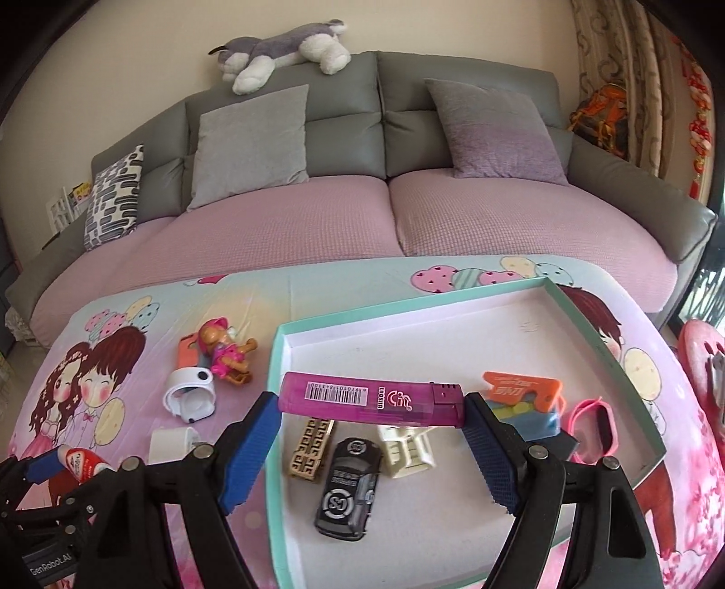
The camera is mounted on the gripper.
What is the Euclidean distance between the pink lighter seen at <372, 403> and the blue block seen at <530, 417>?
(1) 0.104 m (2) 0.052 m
1
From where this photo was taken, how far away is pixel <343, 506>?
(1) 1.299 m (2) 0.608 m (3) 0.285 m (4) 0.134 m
4
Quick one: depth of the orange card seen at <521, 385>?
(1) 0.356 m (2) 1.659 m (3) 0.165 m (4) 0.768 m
3
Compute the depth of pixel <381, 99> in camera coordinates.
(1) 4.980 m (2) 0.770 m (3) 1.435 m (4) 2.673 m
2
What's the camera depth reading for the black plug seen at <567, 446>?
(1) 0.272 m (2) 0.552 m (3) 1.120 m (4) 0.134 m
4
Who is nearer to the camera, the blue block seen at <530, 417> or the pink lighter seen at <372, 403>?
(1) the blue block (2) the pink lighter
2
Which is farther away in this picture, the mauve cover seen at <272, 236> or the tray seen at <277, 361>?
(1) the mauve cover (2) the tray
1
